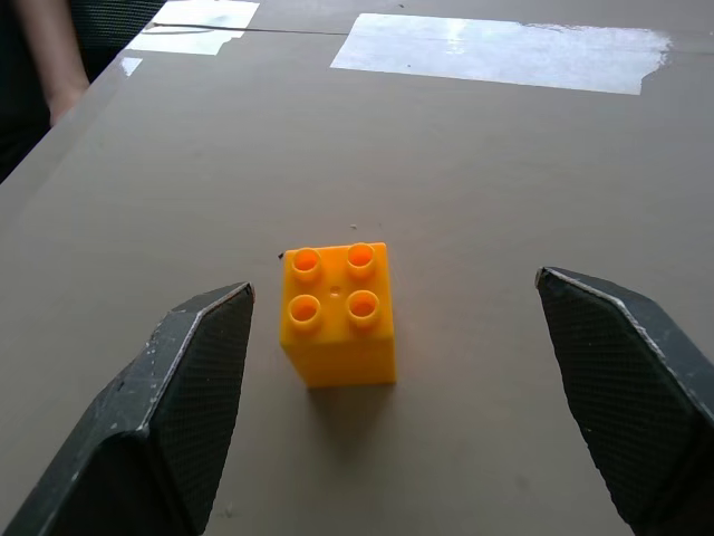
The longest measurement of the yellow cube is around 5 centimetres.
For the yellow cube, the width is 3 centimetres.
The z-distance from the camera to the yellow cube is 13 centimetres.
